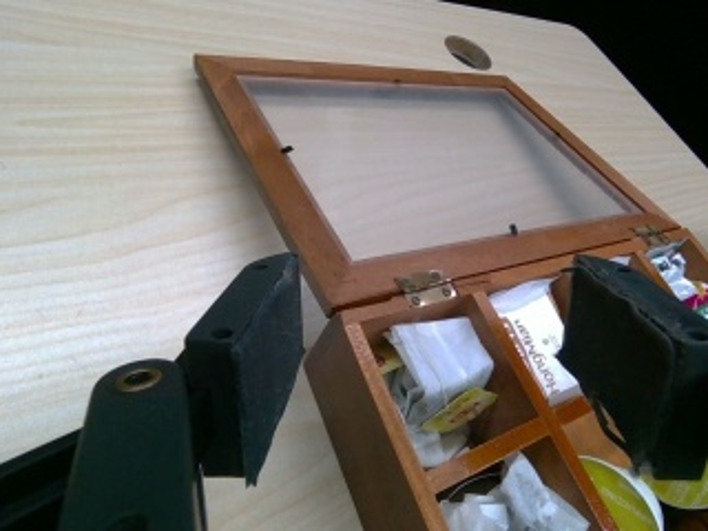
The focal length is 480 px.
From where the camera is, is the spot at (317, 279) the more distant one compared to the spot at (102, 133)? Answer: no
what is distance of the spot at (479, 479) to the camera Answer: 180 millimetres
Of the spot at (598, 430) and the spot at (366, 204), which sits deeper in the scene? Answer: the spot at (366, 204)
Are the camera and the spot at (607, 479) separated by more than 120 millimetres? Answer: yes
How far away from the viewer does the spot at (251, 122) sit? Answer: 252 millimetres
